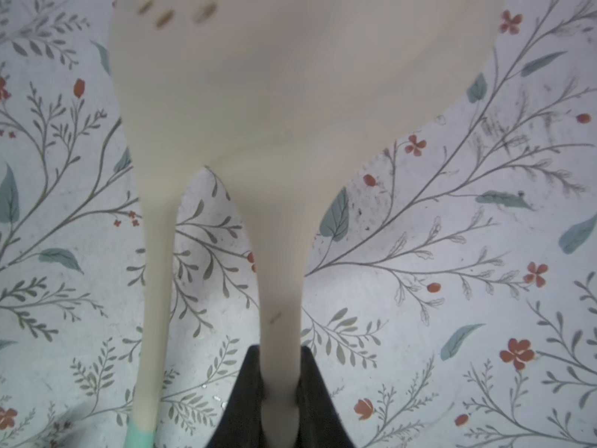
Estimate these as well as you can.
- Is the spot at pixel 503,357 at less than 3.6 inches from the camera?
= No
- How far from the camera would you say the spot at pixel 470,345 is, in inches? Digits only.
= 6.7
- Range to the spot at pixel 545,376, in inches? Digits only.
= 7.0
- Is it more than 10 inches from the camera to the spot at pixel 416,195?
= No
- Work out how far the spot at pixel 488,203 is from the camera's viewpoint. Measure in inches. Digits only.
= 6.5
